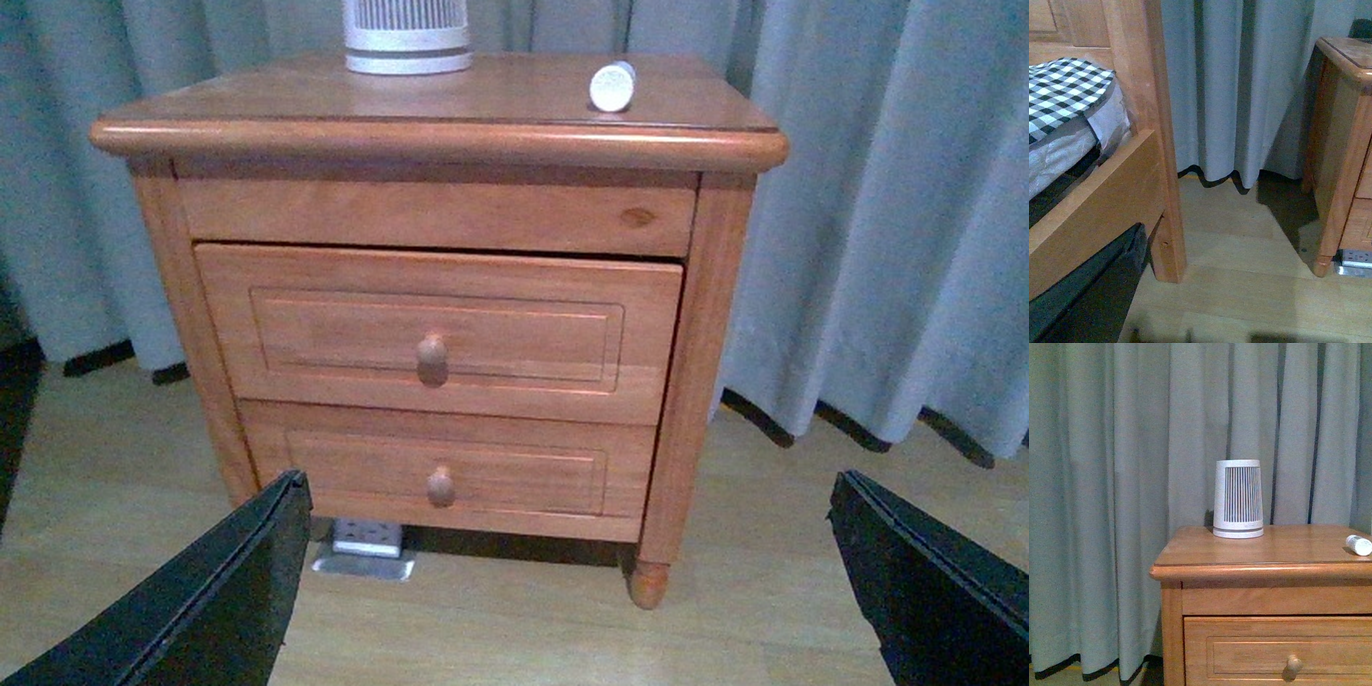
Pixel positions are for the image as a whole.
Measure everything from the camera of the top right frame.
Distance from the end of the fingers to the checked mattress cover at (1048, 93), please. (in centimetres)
32.6 centimeters.
